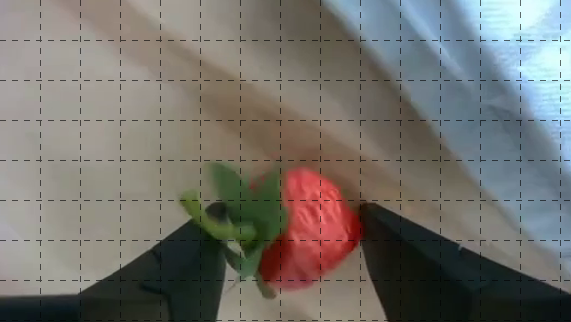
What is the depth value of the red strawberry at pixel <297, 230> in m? 0.097m.
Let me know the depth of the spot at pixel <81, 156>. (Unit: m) 0.107m.
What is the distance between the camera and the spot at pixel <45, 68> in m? 0.100m.
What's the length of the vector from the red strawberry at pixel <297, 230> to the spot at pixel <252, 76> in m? 0.045m.
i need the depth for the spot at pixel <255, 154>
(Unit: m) 0.108m.
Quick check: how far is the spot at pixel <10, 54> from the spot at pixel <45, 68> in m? 0.011m.
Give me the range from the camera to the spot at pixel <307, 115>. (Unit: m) 0.106m.
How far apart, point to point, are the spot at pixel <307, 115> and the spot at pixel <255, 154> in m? 0.019m.
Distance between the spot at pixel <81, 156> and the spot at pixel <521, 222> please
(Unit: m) 0.135m.
